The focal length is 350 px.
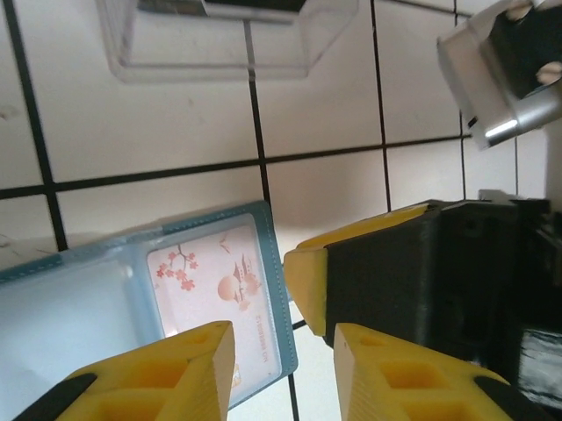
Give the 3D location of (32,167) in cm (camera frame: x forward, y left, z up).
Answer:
(13.4, 9.7, 1.8)

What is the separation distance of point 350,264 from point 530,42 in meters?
0.08

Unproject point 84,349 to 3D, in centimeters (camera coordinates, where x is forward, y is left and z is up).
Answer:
(14.5, 8.2, -5.8)

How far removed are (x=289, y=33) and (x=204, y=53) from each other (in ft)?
0.18

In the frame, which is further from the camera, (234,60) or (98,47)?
(234,60)

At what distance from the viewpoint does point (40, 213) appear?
13.7 cm

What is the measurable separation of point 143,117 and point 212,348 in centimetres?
11.9

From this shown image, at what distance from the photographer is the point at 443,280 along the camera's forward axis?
0.11m

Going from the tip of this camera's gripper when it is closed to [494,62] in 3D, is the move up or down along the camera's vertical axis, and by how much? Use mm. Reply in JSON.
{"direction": "up", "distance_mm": 78}

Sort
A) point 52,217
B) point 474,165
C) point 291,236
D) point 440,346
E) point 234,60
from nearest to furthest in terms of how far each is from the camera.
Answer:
point 440,346
point 52,217
point 234,60
point 291,236
point 474,165

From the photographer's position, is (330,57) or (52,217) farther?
(330,57)

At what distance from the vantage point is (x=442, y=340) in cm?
10.8

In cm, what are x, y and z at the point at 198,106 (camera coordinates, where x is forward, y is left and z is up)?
(16.9, 3.9, 5.2)

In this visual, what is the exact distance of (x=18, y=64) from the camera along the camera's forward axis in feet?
0.43

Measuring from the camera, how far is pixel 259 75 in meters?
0.19

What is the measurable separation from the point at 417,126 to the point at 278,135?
0.13 meters

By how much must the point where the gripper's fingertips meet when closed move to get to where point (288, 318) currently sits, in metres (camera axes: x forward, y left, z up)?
(0.109, -0.004, -0.028)

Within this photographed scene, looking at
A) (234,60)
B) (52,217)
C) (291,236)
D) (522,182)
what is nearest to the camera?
(52,217)

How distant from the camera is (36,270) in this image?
0.446ft

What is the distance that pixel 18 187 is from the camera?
0.435ft

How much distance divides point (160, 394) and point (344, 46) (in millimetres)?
218

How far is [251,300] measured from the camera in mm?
186

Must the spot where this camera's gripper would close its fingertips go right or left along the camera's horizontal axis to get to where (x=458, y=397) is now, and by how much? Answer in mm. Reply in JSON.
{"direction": "right", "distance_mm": 29}

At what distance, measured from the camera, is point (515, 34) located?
0.308ft

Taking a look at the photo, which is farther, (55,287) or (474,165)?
(474,165)

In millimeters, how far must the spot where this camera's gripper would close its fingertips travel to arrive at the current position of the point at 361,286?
35
